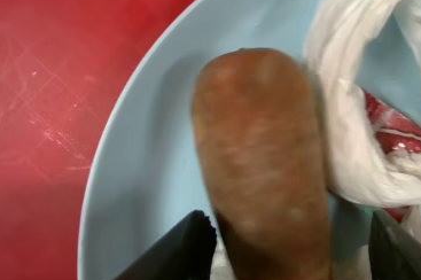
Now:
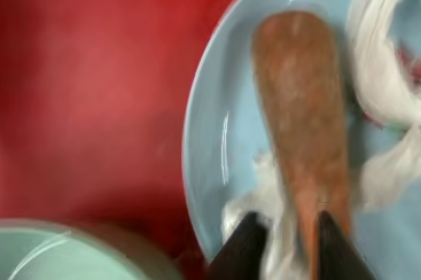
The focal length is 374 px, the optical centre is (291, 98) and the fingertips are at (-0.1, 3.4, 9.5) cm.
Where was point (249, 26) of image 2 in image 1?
[190, 70]
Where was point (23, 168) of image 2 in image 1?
out of view
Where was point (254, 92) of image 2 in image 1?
[198, 170]
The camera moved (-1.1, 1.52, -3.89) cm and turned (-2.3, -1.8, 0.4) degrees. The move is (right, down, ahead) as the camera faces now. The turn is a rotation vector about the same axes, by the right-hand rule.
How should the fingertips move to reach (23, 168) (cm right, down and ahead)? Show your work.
Same point in image 1: out of view, so can't triangulate
Depth by eye ≈ 16.2 cm
Right of the camera ≈ -11.8 cm
Down from the camera ≈ 3.0 cm
From the fingertips = (right, down, depth) - fingertips = (-11.8, 3.0, 16.2) - (-0.1, 3.4, 9.5) = (-11.7, -0.4, 6.7) cm
Between the fingers? no
